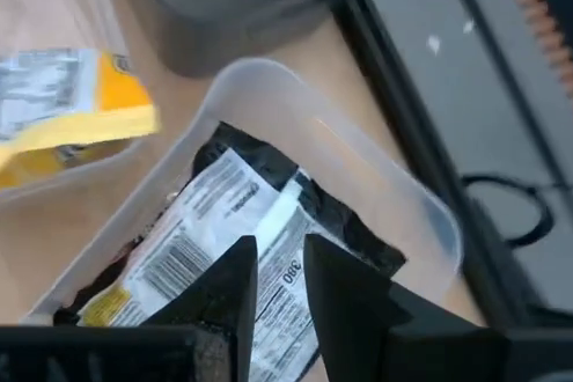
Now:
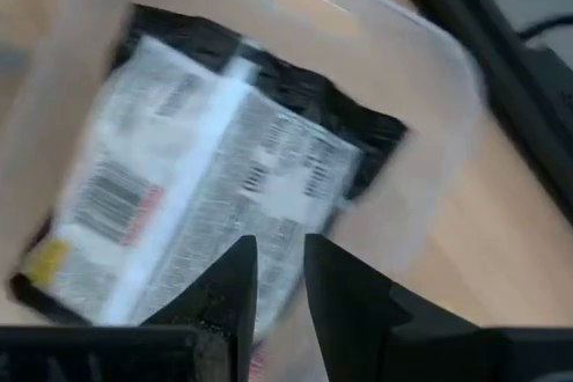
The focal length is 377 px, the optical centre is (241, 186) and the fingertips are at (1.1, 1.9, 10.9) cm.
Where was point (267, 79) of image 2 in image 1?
[310, 200]
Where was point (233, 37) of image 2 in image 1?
[290, 164]
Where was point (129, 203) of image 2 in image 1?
[191, 271]
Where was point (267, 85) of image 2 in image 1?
[309, 204]
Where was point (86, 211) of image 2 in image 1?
[155, 272]
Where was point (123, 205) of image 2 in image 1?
[186, 271]
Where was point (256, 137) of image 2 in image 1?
[297, 241]
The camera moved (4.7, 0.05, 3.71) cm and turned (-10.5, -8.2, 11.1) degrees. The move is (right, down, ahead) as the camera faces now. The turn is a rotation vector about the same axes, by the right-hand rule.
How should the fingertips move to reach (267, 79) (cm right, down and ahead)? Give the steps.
Same point in image 1: (310, 200)
Lens distortion: small
With the camera's turn undone = (310, 200) rotated by (10.5, 8.2, -11.1) degrees = (363, 110)
Disparity in x = 363 - 267 = 96 px
Pixels from centre = 363 - 241 = 122 px
Depth = (focal length × move right - pixels from centre × move ahead) / disparity = (377 × 4.7 - 122 × 3.71) / 96 = (1771.9 - 452.62) / 96 = 1319.28 / 96 = 13.7 cm
Right of the camera = (x - centre x) × depth / focal length = (267 - 241) × 13.7 / 377 = 0.9 cm
Down from the camera = (y - centre y) × depth / focal length = (79 - 186) × 13.7 / 377 = -3.9 cm
Offset = (right, down, depth) - fingertips = (0.9, -3.9, 13.7) - (1.1, 1.9, 10.9) = (-0.2, -5.8, 2.8) cm
If I closed now, would that point be between the fingertips? no
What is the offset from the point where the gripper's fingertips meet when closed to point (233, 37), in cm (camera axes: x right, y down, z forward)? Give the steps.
Same point in image 1: (290, 164)
Lens distortion: small
With the camera's turn undone = (290, 164) rotated by (10.5, 8.2, -11.1) degrees = (336, 77)
Disparity in x = 336 - 233 = 103 px
Pixels from centre = 336 - 241 = 95 px
Depth = (focal length × move right - pixels from centre × move ahead) / disparity = (377 × 4.7 - 95 × 3.71) / 103 = (1771.9 - 352.45) / 103 = 1419.45 / 103 = 13.8 cm
Right of the camera = (x - centre x) × depth / focal length = (233 - 241) × 13.8 / 377 = -0.3 cm
Down from the camera = (y - centre y) × depth / focal length = (37 - 186) × 13.8 / 377 = -5.5 cm
Offset = (right, down, depth) - fingertips = (-0.3, -5.5, 13.8) - (1.1, 1.9, 10.9) = (-1.4, -7.4, 2.9) cm
If I closed now, would that point be between the fingertips? no
